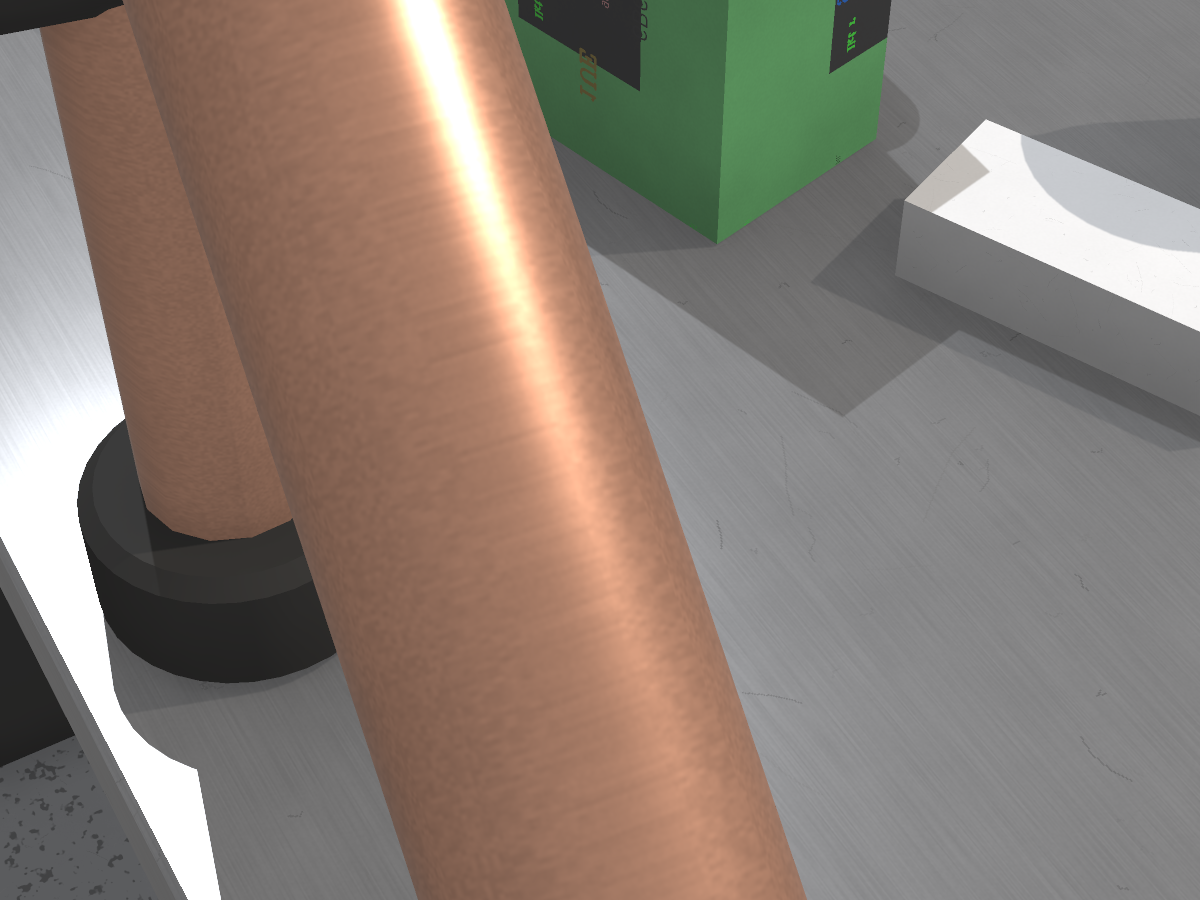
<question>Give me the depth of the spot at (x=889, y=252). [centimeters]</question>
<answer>Approx. 59.3 centimetres.</answer>
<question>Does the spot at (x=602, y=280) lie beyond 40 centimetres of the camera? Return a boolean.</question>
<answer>True</answer>
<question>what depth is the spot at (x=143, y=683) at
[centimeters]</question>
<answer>Approx. 49.3 centimetres.</answer>
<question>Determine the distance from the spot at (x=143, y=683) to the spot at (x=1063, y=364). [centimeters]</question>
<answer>Approx. 24.1 centimetres.</answer>
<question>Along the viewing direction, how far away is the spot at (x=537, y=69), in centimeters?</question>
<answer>Approx. 61.4 centimetres.</answer>
